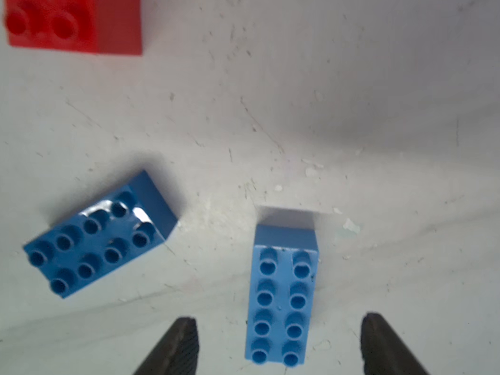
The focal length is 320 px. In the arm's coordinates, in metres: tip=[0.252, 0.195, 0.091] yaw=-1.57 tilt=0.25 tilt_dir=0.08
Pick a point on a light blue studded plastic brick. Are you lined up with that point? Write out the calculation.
Light blue studded plastic brick: pixel (286, 251)
Spot straight below the gripper: (281, 224)
Error right in the image: about 0.003 m
Error up in the image: about -0.007 m
Image right, in the arm's axes = (cos(yaw), sin(yaw)) = (cos(-1.57), sin(-1.57)) = (0.001, -1.000)
Image up, in the arm's axes = (-sin(yaw), cos(yaw)) = (1.000, 0.001)
Move = error right * image right + error up * image up = 0.003 * (0.001, -1.000) + (-0.007) * (1.000, 0.001) = (-0.007, -0.003) m
Target = tip + move = (0.252, 0.195) + (-0.007, -0.003) = (0.245, 0.192) m
Length of the move = sqrt((-0.007)^2 + (-0.003)^2) = 0.008 m
Lined up (within 0.02 m)? 0.008 < 0.02, so yes
